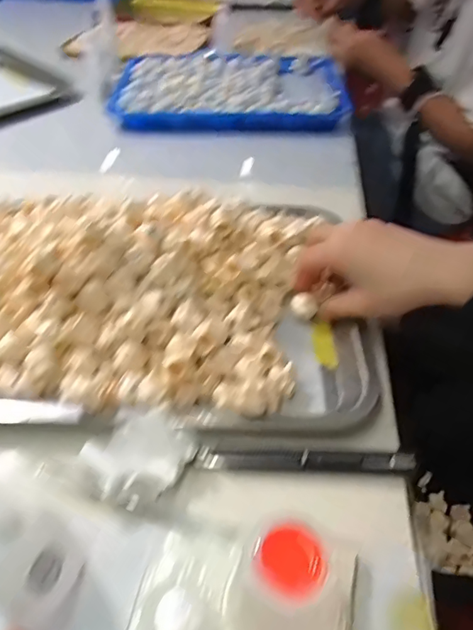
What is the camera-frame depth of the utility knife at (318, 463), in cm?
30.8
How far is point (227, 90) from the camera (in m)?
0.716
